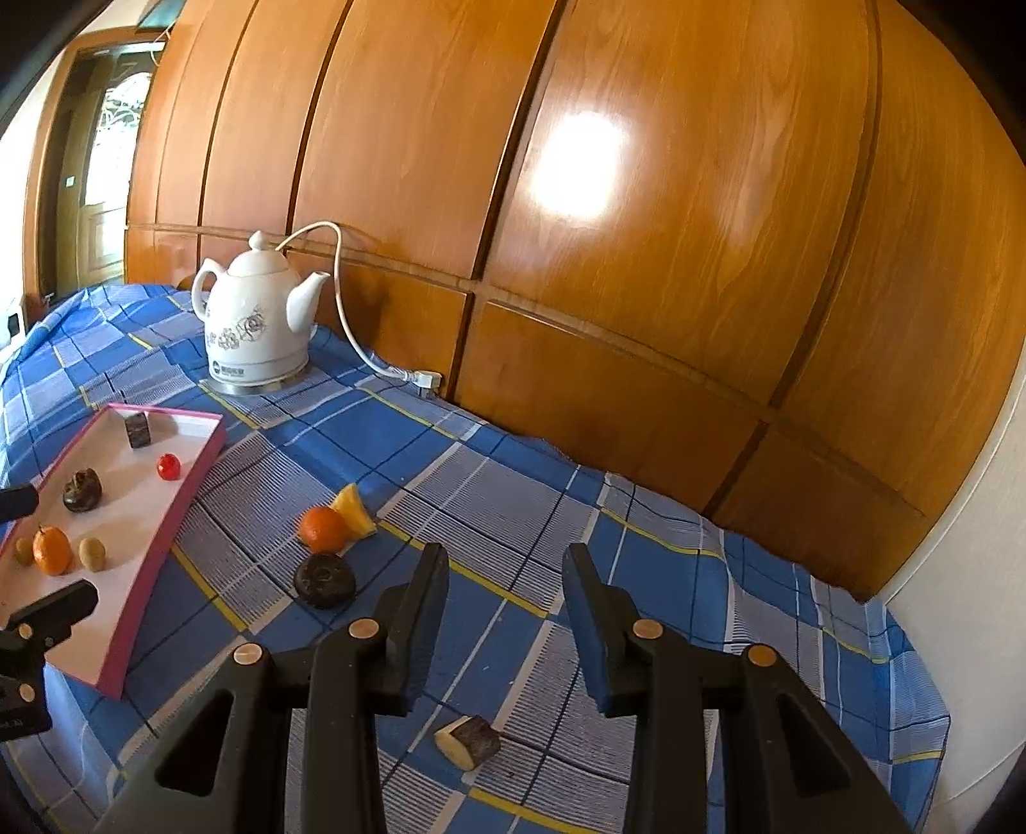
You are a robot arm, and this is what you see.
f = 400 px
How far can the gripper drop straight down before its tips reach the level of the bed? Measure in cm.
I'd estimate 16.3cm.
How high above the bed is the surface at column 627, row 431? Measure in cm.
It's 5.5cm up.
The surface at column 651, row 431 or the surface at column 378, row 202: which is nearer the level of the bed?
The surface at column 651, row 431 is lower.
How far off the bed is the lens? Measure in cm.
It's 26.4cm up.
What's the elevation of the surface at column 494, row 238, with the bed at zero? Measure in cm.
It's 21.8cm up.
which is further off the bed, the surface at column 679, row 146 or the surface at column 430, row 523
The surface at column 679, row 146 is higher.
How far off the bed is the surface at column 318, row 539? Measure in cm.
It's 2.5cm up.
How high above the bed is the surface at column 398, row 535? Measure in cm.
It's 0.0cm up.
